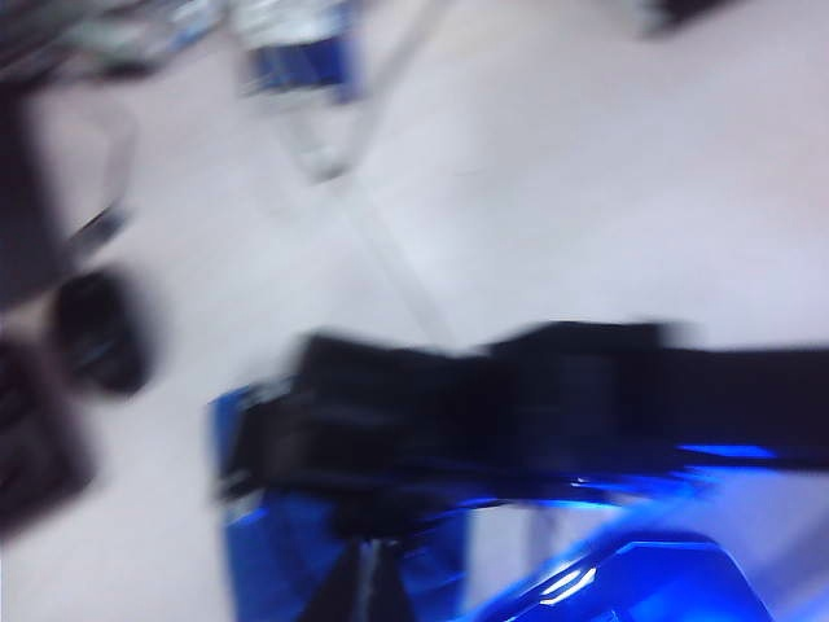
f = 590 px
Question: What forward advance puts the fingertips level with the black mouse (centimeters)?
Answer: 30.9

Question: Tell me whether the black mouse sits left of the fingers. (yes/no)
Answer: yes

